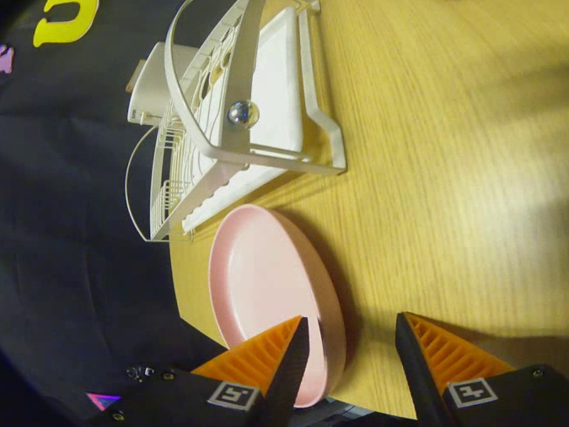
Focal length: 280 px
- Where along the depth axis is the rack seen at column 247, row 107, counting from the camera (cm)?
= 13.3
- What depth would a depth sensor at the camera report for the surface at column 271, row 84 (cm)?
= 28.4
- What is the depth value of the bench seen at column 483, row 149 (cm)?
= 9.7
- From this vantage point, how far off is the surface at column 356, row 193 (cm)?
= 16.5
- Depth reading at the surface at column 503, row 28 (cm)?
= 7.8
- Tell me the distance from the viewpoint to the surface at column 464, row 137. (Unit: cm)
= 10.5
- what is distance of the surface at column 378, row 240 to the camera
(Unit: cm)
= 14.8
